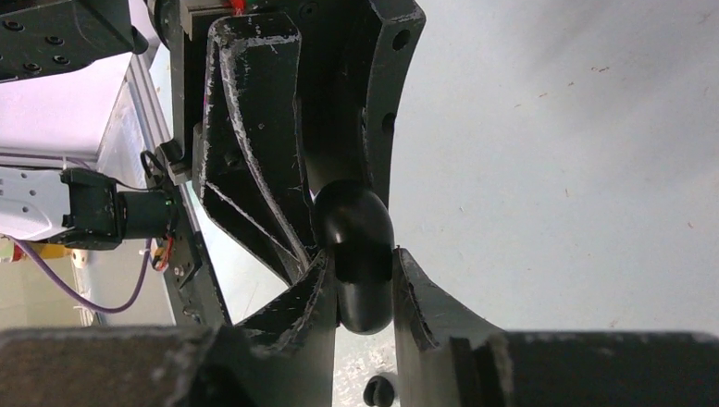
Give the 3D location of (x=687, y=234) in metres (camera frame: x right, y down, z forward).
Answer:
(0.152, 0.014, 0.180)

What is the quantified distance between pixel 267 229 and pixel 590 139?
0.17m

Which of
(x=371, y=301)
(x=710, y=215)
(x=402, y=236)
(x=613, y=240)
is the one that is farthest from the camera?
(x=402, y=236)

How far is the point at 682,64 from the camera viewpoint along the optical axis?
182 mm

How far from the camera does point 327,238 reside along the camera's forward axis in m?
0.14

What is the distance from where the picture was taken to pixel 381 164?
0.522ft

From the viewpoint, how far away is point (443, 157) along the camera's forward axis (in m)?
0.27

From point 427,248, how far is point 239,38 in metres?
0.21

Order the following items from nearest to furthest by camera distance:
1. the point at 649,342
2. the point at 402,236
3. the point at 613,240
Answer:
the point at 649,342 < the point at 613,240 < the point at 402,236

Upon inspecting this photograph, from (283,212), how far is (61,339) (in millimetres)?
104

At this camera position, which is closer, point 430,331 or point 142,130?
point 430,331

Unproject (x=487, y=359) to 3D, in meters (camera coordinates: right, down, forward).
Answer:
(0.013, 0.016, 0.040)

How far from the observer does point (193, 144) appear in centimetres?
15.4

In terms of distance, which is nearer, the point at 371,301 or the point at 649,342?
the point at 649,342

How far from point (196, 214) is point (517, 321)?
1.363 ft

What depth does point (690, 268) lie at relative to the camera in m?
0.18

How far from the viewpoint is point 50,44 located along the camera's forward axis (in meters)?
0.17

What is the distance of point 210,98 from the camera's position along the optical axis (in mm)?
119

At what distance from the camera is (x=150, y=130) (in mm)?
615

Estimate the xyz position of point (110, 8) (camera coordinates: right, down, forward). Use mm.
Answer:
(-109, -85, 176)

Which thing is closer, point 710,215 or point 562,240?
point 710,215

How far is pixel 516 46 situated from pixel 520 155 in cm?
6.5

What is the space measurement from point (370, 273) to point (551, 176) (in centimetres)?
13.5
